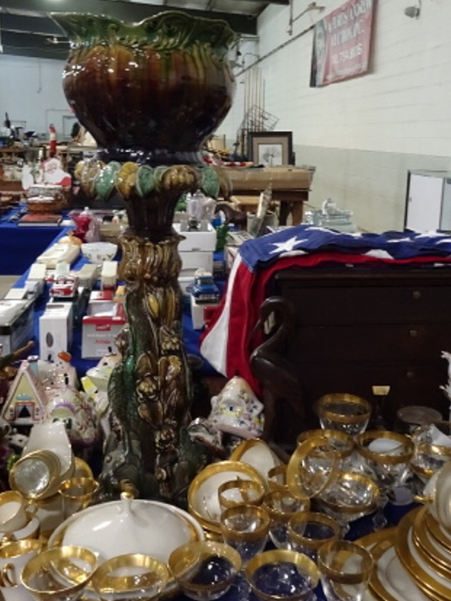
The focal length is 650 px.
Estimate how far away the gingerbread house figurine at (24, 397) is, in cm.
130.1
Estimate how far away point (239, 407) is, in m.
1.113
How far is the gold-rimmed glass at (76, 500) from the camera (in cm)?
101.1
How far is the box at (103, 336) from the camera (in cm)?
172.5
